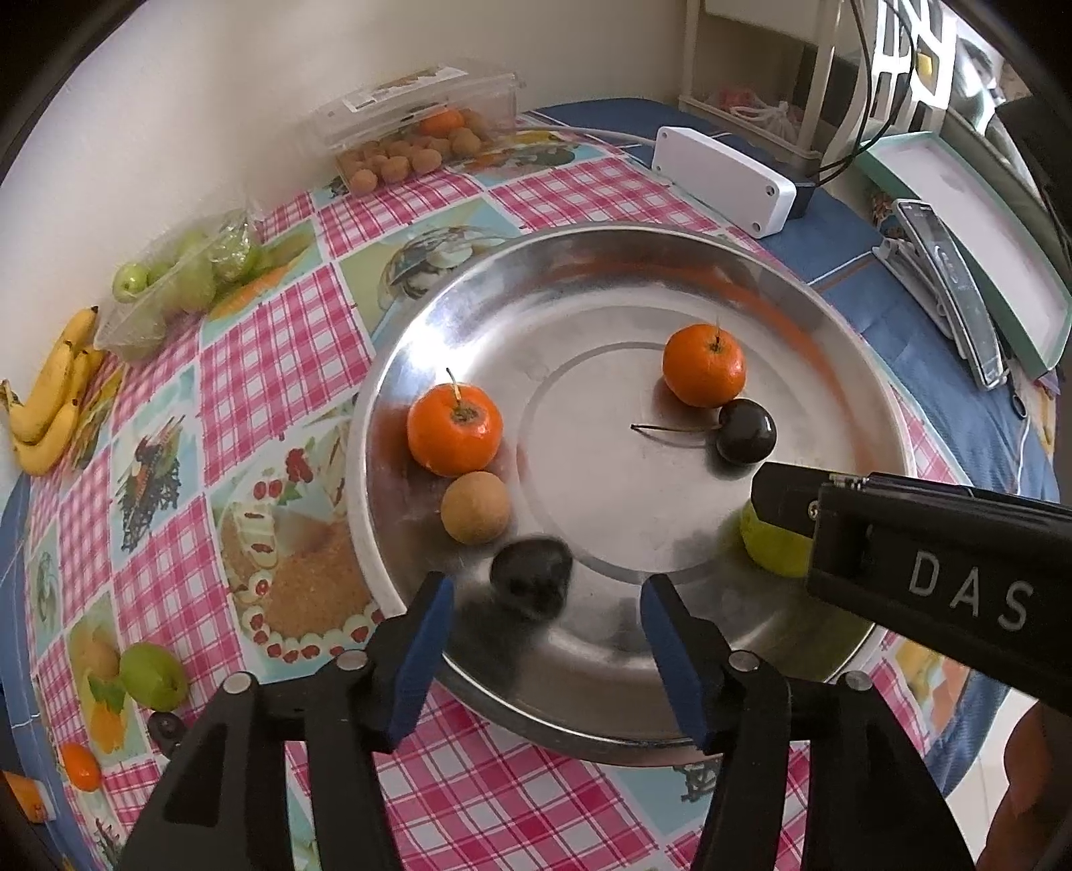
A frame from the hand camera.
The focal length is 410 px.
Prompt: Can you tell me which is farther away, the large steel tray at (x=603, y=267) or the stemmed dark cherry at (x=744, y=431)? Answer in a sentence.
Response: Ranking the large steel tray at (x=603, y=267) and the stemmed dark cherry at (x=744, y=431) by depth, the farther comes out as the large steel tray.

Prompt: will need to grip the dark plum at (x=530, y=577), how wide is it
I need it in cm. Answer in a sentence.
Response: Measured across, the dark plum at (x=530, y=577) comes to 2.8 centimeters.

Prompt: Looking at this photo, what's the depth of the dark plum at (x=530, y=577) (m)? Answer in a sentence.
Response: Along the camera's viewing axis, the dark plum at (x=530, y=577) is 0.130 meters out.

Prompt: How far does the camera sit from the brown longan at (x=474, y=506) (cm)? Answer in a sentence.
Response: In camera coordinates, the brown longan at (x=474, y=506) has a depth of 14.1 centimeters.

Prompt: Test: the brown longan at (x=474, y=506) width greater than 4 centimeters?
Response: Nope.

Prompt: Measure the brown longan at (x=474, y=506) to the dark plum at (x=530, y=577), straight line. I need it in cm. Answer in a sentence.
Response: The distance from the brown longan at (x=474, y=506) to the dark plum at (x=530, y=577) is 3.2 centimeters.

